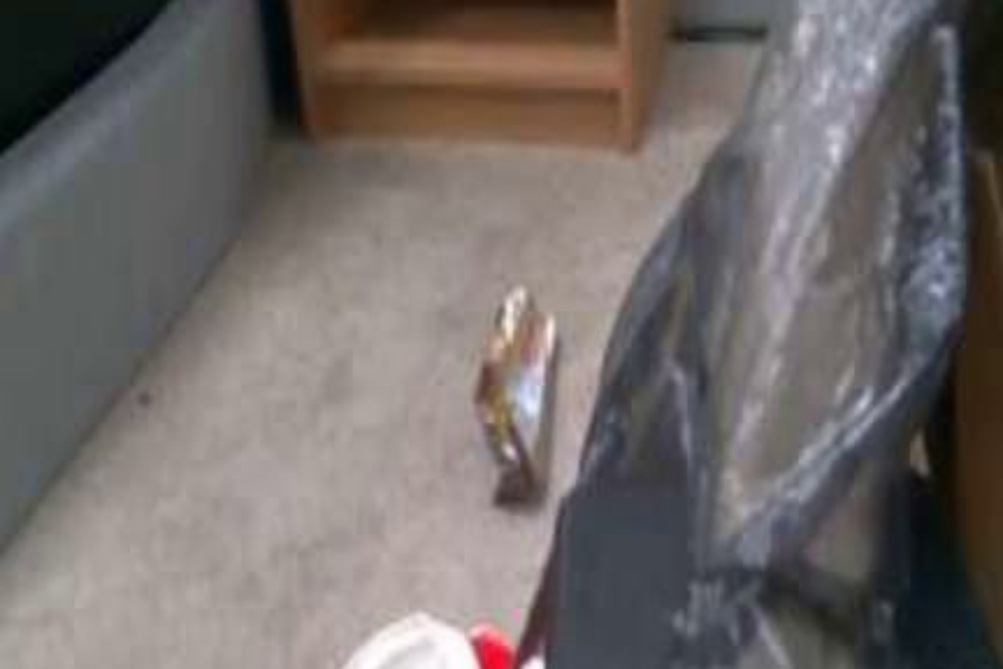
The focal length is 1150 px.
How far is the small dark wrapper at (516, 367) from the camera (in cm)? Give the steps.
True span ≈ 18.6 cm
Opposite edges: (507, 503), (522, 287)
Span in pixels = √((522 − 507)² + (503 − 287)²) = 217 px
Depth = focal length × true span / span in pixels = 1150 × 18.6 / 217 = 98.6 cm
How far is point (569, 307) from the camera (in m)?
1.082
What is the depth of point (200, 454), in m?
0.911
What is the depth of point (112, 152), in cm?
91.0
